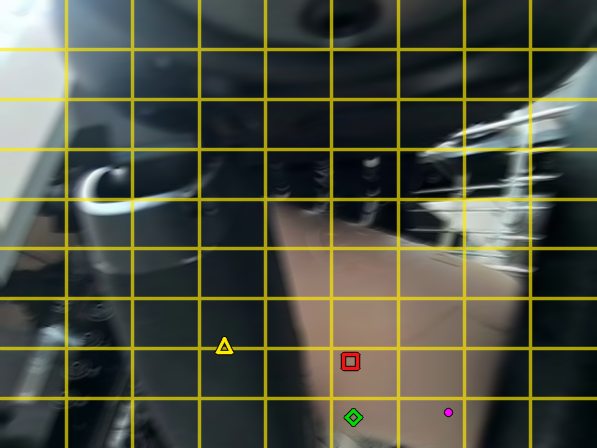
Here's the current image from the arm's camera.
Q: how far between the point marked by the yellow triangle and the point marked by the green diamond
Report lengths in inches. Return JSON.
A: {"result_in": 1.9}
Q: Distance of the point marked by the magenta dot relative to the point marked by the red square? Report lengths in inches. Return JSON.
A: {"result_in": 1.2}
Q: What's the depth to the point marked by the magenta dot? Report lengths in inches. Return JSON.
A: {"result_in": 3.4}
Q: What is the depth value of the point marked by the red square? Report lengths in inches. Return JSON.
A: {"result_in": 3.4}
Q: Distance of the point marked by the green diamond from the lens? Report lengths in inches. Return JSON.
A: {"result_in": 3.4}
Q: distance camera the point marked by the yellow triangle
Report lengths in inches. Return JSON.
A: {"result_in": 2.4}
